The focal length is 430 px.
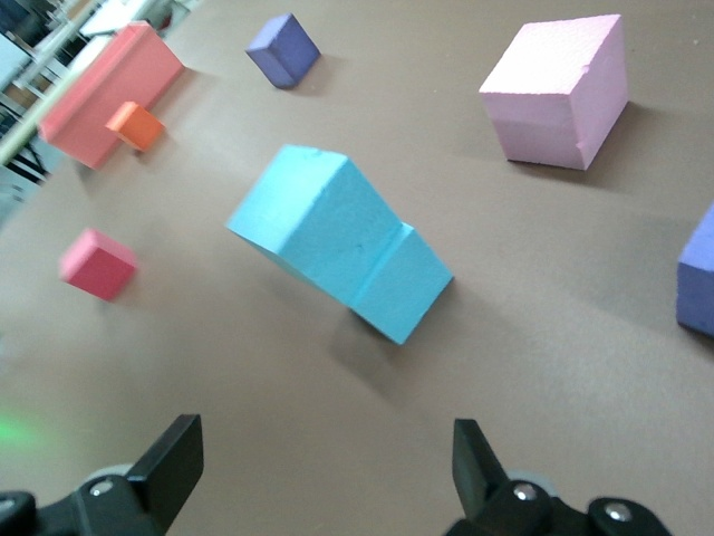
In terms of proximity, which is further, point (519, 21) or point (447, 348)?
point (519, 21)

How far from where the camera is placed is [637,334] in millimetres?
219

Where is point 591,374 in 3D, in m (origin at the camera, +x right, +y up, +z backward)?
(0.120, -0.054, -0.221)

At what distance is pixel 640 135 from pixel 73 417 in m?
0.594

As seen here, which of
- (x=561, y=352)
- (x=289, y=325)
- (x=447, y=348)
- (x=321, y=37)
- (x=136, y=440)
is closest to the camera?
(x=561, y=352)

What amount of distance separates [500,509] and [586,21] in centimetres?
27.2

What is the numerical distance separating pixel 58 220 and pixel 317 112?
698 mm

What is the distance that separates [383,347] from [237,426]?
13.6 centimetres

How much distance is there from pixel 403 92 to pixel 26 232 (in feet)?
3.270

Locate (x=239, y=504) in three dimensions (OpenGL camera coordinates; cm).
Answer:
(-8.4, -16.3, -29.9)

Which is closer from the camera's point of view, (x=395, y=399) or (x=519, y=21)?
(x=395, y=399)

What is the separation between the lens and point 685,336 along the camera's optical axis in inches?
8.18

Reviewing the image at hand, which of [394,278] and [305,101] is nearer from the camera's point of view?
[394,278]

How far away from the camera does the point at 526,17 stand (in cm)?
39.7

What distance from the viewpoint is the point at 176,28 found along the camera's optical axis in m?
1.204

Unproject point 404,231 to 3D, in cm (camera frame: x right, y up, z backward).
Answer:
(2.6, 2.2, -25.5)

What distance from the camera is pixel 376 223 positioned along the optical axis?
0.800ft

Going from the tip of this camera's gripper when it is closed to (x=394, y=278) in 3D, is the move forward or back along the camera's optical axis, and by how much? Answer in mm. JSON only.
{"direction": "forward", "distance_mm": 96}

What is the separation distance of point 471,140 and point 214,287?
290mm

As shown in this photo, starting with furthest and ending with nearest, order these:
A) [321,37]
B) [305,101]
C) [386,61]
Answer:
1. [321,37]
2. [305,101]
3. [386,61]

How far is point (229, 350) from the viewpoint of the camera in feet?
1.268

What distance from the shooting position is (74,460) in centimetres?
43.3

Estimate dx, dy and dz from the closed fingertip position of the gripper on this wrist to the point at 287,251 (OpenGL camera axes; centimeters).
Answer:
(-2.6, 6.9, -5.3)

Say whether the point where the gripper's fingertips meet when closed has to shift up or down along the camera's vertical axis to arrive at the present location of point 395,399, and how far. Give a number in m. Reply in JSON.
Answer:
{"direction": "down", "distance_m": 0.023}

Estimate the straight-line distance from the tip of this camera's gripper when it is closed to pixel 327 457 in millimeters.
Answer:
133

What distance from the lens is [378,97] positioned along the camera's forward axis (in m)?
0.462

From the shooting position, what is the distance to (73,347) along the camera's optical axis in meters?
0.563
